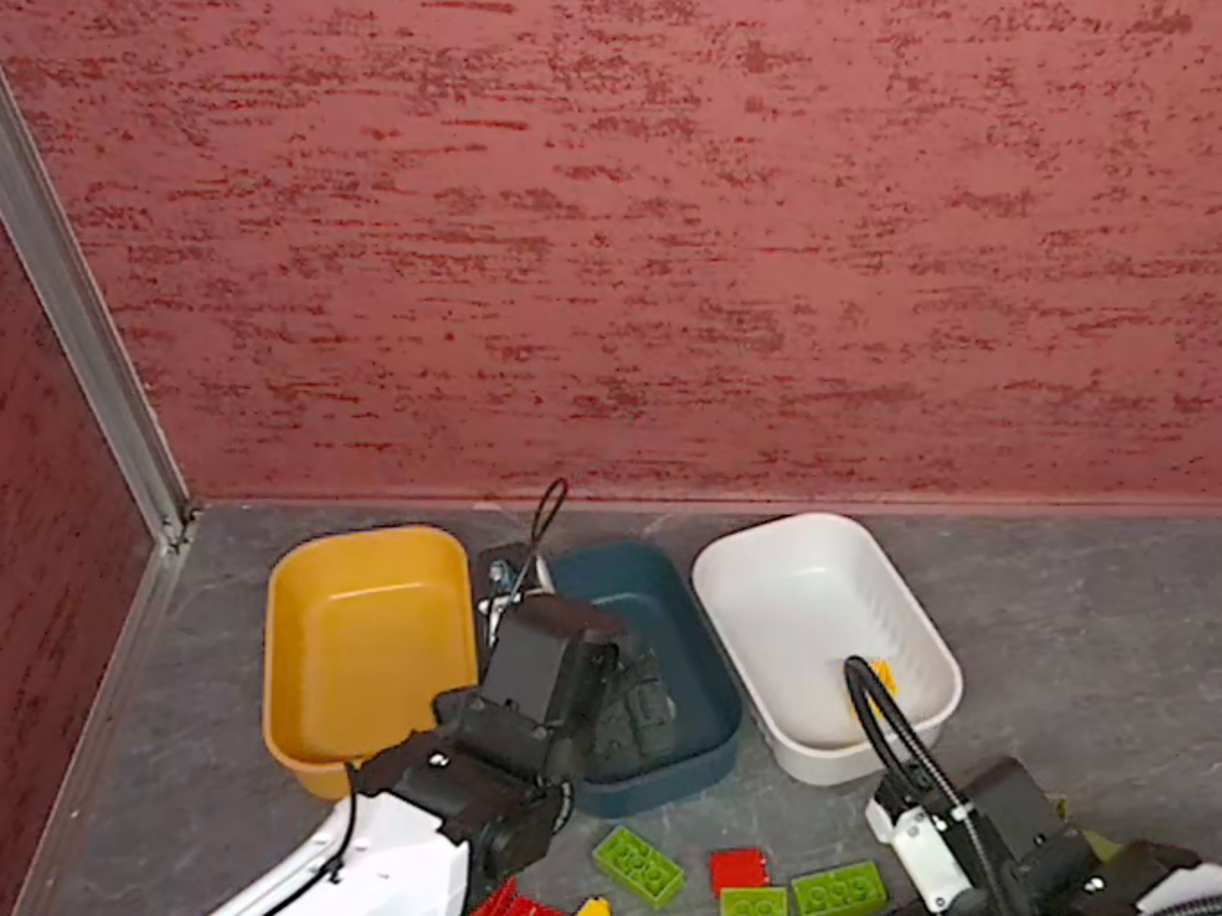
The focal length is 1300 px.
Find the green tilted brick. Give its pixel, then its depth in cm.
(623, 852), 98.5 cm
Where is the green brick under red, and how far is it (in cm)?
(740, 911), 95.9 cm
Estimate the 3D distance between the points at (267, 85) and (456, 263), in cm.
18.8
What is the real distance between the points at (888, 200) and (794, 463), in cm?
29.0
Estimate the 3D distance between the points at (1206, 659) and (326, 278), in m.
0.81
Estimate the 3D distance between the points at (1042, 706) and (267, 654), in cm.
63.8
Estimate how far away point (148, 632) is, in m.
1.20
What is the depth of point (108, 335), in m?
1.12
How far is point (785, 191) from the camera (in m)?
1.00
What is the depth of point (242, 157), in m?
1.00
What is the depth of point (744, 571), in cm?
114.2
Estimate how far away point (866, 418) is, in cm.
118.7
